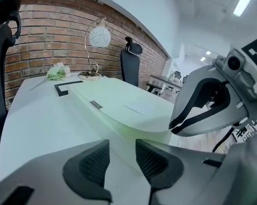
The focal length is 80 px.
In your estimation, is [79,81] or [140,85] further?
[140,85]

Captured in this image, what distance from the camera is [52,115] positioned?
0.172 metres

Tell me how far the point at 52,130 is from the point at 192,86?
28.7 cm

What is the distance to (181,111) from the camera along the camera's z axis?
8.8cm

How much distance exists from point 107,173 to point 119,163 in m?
0.030

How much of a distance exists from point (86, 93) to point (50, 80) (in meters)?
0.390

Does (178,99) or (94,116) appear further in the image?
(94,116)

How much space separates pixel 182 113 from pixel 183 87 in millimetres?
39

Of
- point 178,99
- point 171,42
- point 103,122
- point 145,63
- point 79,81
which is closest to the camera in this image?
point 178,99

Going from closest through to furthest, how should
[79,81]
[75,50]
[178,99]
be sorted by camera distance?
1. [178,99]
2. [79,81]
3. [75,50]

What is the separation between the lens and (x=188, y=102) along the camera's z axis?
87 millimetres

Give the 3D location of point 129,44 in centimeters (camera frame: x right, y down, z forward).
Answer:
(1.8, -62.2, 74.5)

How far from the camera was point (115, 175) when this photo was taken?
0.108 metres

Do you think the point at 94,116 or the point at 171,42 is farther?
the point at 171,42

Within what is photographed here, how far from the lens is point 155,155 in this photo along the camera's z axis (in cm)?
6.4

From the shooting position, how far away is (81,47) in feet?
1.783

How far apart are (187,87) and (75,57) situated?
2.581ft

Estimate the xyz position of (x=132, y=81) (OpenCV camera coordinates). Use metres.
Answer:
(0.046, -0.253, 0.945)

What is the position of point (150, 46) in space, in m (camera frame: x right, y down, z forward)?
(0.427, -1.077, 1.324)

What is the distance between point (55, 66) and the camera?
35.5 centimetres

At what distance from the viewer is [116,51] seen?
2.779 ft

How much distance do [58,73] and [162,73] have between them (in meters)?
2.829

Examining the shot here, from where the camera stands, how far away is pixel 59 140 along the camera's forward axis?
0.425 ft
